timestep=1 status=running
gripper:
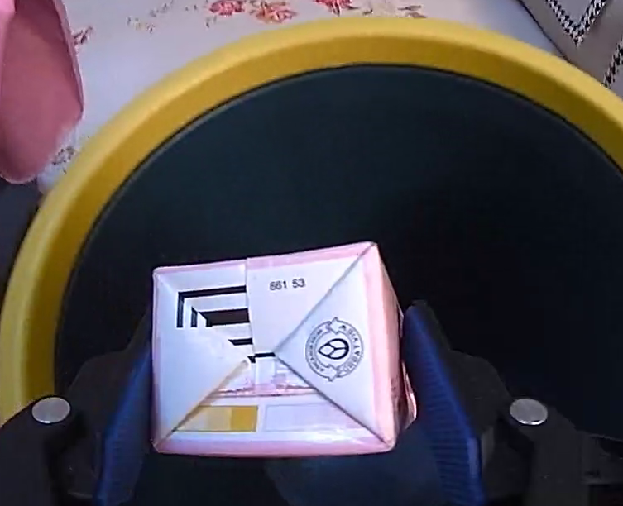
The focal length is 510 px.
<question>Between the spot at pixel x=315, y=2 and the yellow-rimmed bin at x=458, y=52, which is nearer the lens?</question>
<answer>the yellow-rimmed bin at x=458, y=52</answer>
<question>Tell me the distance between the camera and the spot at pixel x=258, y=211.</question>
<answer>8.9in</answer>
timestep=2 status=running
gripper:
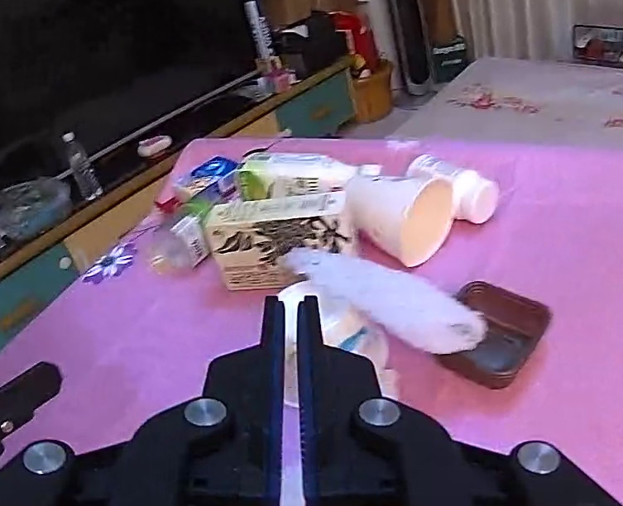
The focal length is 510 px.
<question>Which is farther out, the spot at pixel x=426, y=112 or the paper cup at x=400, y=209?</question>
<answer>the spot at pixel x=426, y=112</answer>
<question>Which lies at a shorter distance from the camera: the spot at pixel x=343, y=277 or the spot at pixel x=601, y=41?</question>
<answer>the spot at pixel x=343, y=277</answer>
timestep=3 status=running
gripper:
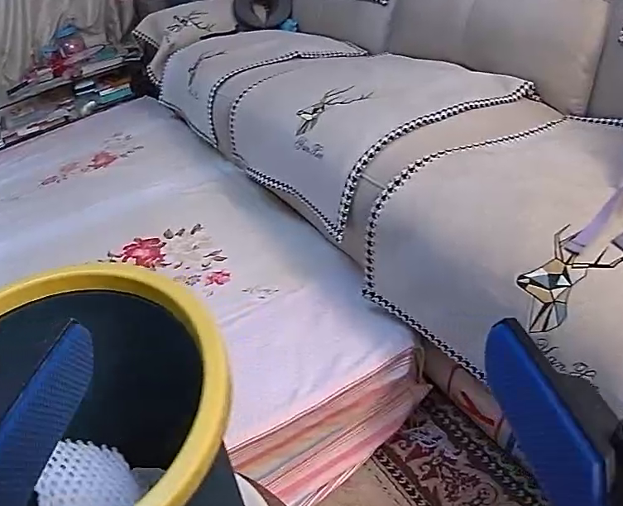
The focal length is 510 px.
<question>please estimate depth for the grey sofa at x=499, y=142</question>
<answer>34.7in</answer>
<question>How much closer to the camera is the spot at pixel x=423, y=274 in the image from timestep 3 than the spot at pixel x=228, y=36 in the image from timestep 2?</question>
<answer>50.7in</answer>
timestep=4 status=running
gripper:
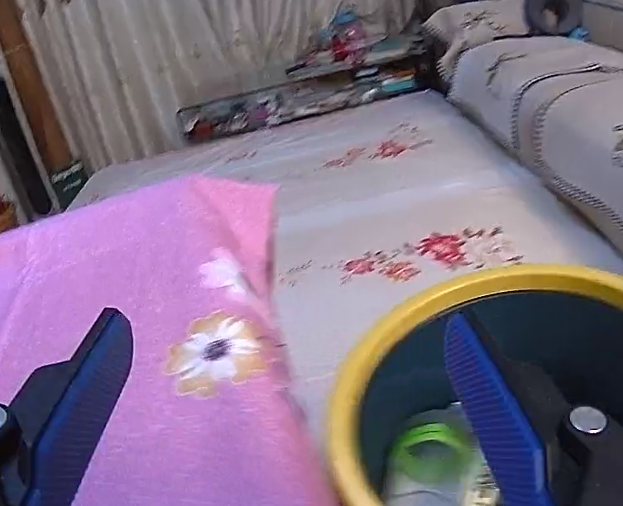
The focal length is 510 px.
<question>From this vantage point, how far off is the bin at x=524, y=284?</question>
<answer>13.7in</answer>
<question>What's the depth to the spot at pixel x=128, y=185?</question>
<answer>88.1in</answer>
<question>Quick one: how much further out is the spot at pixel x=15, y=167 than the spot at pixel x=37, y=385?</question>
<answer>84.4in</answer>
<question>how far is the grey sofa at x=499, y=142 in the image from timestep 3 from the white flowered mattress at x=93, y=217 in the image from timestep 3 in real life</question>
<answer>44.3in</answer>
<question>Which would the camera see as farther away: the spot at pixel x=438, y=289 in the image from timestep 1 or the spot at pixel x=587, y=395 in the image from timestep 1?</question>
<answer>the spot at pixel x=438, y=289 in the image from timestep 1</answer>
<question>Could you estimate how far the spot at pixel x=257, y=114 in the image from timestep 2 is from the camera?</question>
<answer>76.4in</answer>
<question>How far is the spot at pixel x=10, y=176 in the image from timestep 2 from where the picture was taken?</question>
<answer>59.8in</answer>
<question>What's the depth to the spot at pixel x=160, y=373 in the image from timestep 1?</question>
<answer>3.9in</answer>
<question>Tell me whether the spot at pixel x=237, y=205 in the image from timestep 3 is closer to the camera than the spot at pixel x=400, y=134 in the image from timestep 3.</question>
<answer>no</answer>
